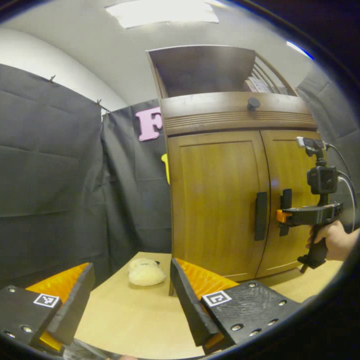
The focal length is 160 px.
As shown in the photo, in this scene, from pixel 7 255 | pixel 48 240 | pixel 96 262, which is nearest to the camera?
pixel 7 255

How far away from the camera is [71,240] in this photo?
2.684 ft

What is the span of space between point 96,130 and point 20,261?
1318 mm

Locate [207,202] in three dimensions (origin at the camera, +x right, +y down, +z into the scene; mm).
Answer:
(85, 70, 462)

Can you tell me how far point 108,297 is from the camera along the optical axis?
429 millimetres

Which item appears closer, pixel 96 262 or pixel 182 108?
pixel 182 108

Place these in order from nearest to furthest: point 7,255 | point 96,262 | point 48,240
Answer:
1. point 7,255
2. point 48,240
3. point 96,262

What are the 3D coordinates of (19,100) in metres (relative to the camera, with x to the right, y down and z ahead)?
(-0.905, -0.603, 0.481)

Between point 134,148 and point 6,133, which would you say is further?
point 134,148

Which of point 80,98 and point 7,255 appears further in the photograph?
point 80,98

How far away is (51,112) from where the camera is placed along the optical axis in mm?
751

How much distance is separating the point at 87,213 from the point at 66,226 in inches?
8.53

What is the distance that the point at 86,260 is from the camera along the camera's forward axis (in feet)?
2.944

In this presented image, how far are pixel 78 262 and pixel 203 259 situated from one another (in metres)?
0.932

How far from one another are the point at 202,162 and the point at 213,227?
21.4 centimetres

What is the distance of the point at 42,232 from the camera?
618mm

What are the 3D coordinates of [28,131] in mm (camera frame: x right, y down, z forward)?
(-854, -356, 587)

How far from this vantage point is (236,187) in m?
0.462

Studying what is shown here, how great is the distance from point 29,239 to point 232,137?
109.5cm

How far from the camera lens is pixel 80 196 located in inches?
37.65

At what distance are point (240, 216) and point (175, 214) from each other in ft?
0.673

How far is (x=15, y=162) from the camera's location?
0.508 meters

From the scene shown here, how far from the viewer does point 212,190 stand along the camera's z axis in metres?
0.463
